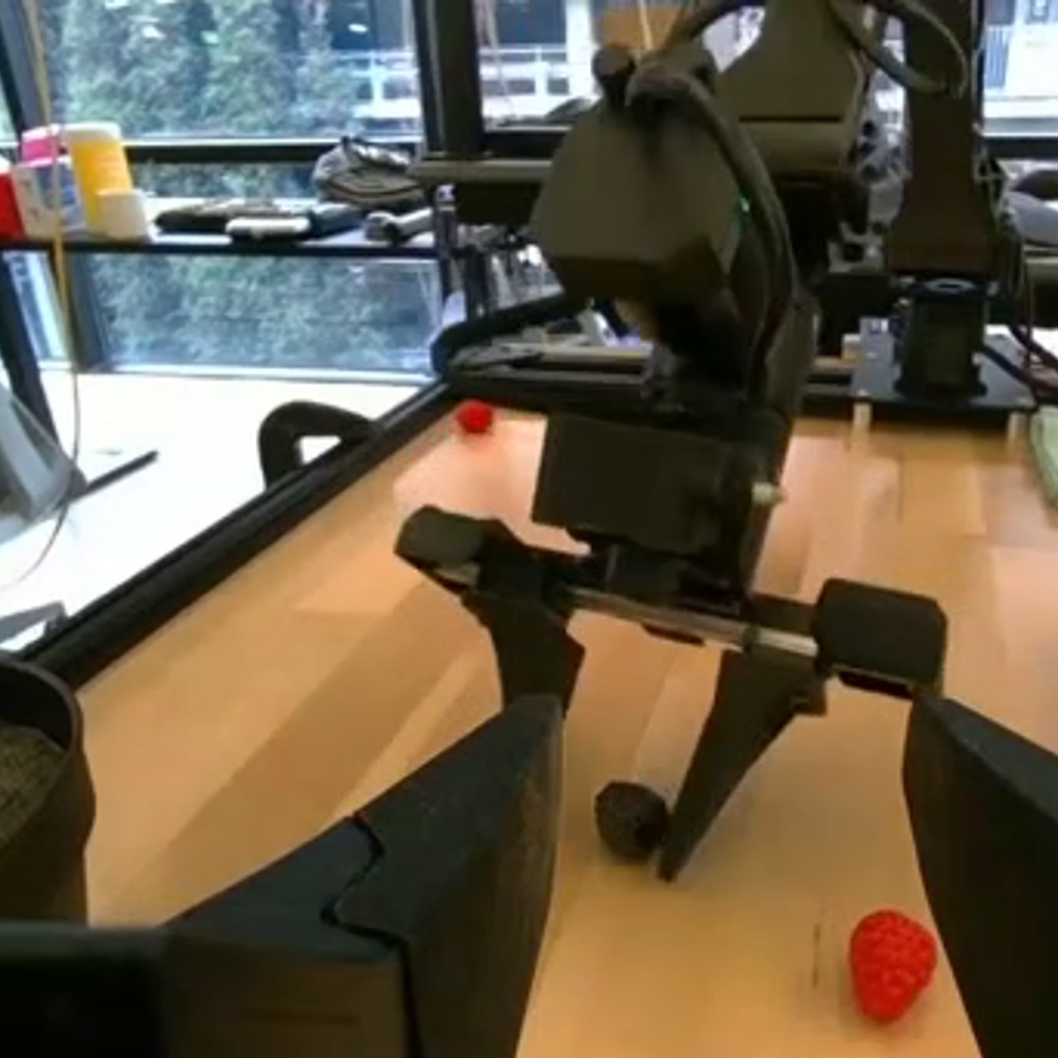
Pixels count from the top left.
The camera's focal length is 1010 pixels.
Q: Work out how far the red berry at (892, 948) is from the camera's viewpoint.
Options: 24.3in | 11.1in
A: 11.1in
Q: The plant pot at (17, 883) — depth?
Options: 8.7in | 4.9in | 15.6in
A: 8.7in
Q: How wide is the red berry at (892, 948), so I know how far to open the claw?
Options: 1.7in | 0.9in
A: 0.9in
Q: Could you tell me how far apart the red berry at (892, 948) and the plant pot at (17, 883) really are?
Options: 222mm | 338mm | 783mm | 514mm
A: 222mm
